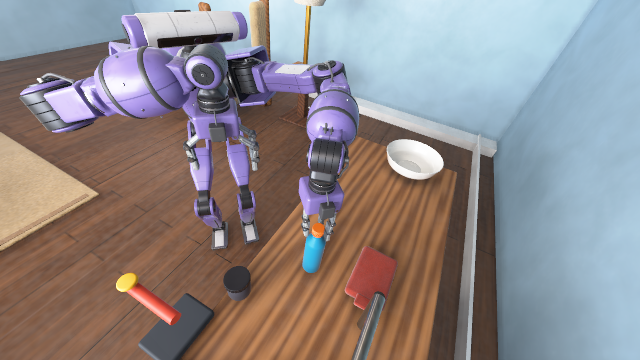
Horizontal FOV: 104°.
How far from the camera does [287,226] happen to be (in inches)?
34.94

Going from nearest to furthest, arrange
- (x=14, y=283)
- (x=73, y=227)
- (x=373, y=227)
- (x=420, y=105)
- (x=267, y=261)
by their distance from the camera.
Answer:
1. (x=267, y=261)
2. (x=373, y=227)
3. (x=14, y=283)
4. (x=73, y=227)
5. (x=420, y=105)

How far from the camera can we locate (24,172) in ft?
6.28

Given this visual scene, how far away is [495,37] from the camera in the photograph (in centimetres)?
237.1

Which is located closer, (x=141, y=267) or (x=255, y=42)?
(x=141, y=267)

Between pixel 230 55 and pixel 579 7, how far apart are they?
2853 mm

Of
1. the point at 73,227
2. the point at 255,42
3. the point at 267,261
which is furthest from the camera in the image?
the point at 255,42

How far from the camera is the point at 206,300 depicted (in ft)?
4.62

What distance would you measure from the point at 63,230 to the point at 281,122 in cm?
201.0

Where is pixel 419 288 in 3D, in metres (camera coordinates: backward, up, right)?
(-0.770, -0.334, 0.307)

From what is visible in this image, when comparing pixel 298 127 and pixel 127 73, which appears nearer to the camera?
pixel 127 73

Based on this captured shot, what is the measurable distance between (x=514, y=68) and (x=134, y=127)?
12.476ft

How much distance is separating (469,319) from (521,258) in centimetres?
52.7

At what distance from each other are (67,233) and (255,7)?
7.610 feet

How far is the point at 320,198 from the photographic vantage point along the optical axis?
21.70 inches

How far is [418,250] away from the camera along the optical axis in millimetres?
871

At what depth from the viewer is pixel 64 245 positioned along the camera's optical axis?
1.55m

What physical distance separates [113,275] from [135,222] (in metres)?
0.38

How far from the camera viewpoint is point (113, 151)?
7.295 feet

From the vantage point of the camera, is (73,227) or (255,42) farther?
(255,42)

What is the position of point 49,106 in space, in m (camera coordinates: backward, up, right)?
(-0.491, 0.144, -0.531)

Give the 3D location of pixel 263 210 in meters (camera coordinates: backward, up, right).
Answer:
(-1.916, -0.234, -0.433)

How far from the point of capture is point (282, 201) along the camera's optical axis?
200.2 cm
